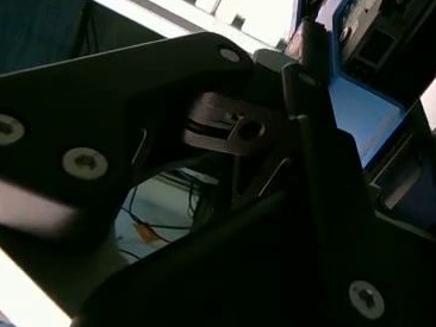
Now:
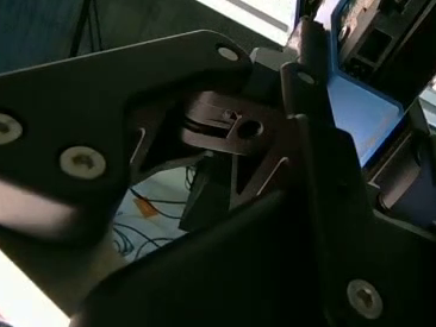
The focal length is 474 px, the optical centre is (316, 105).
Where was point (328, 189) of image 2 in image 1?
on the gripper
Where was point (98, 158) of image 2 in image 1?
on the gripper
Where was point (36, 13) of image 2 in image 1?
[32, 30]
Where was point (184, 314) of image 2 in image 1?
on the gripper
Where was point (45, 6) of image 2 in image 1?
[42, 23]
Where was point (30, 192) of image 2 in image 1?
on the gripper
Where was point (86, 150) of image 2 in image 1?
on the gripper
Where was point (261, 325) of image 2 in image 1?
on the gripper
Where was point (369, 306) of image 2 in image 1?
on the gripper
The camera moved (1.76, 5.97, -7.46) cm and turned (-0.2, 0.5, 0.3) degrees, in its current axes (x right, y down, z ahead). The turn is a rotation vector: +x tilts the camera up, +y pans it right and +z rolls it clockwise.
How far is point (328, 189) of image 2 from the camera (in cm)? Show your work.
Match in image 1: it moves with the camera, so can't triangulate
Estimated depth: about 8.4 cm
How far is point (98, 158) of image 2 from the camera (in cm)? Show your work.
Match in image 1: it moves with the camera, so can't triangulate
Estimated depth: about 7.2 cm
